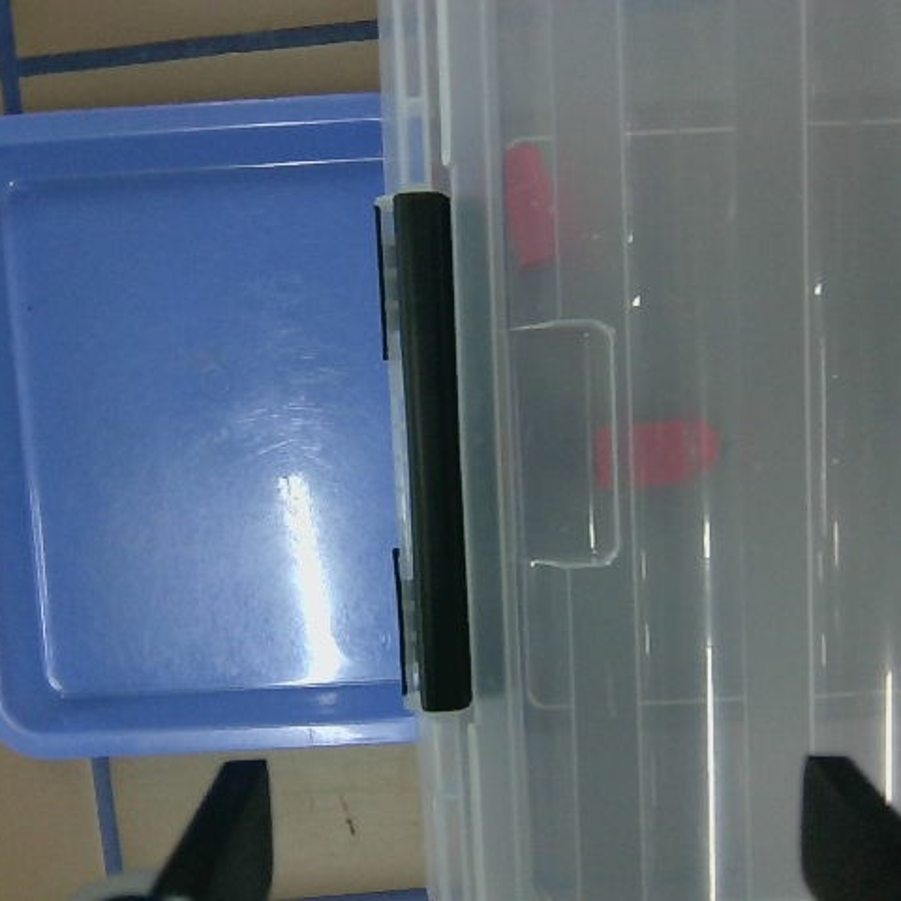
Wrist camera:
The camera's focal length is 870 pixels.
Should the hand be moved left or right to match up with the lid seen at 166,393? Answer in JSON. Answer: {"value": "left"}
